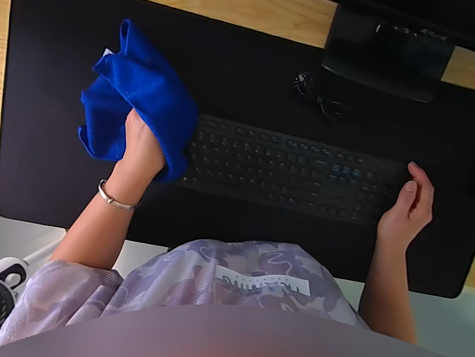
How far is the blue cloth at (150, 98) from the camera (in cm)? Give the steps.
Endpoints: (137, 27), (91, 156)
True size ≈ 20.0 cm
Size in pixels = √((137 - 91)² + (156 - 27)²) = 137 px
Focal length ≈ 220 px
Distance = focal length × true size / size in pixels = 220 × 20.0 / 137 = 32.1 cm
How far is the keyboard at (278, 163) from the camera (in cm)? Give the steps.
Endpoints: (188, 148), (395, 199)
True size ≈ 36.3 cm
Size in pixels = √((395 - 188)² + (199 - 148)²) = 213 px
Distance = focal length × true size / size in pixels = 220 × 36.3 / 213 = 37.5 cm
